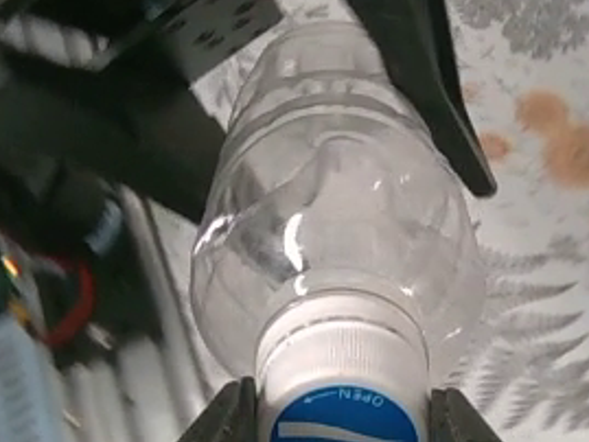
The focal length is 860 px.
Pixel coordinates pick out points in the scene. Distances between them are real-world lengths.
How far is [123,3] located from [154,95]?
0.096ft

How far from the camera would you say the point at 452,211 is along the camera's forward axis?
0.614 ft

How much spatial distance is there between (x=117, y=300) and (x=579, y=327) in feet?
0.91

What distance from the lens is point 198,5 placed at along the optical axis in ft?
0.77

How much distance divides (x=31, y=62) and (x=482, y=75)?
1.292 ft

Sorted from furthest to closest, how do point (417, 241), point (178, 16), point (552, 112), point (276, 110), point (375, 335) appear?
1. point (552, 112)
2. point (178, 16)
3. point (276, 110)
4. point (417, 241)
5. point (375, 335)

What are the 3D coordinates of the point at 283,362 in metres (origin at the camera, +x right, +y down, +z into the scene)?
(-0.002, 0.024, 0.143)

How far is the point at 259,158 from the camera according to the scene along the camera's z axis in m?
0.19

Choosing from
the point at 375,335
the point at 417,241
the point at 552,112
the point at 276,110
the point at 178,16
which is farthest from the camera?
the point at 552,112

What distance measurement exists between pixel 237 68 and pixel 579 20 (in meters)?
0.23

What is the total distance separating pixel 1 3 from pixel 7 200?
28.7 centimetres

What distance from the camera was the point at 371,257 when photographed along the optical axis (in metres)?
0.17

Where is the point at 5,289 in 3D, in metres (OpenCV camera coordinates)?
(-0.189, 0.046, 0.578)

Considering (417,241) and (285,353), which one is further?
(417,241)

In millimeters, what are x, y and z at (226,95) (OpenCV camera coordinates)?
(-45, -85, 602)

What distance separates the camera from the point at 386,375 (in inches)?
5.38

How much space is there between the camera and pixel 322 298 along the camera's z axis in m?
0.15

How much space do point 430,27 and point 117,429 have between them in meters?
0.35

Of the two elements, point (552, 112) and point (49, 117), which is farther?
point (552, 112)

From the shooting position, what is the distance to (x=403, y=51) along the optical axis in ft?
0.71

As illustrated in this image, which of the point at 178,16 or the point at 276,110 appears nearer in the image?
the point at 276,110

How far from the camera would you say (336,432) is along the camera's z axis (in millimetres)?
136

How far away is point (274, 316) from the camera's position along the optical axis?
0.514ft
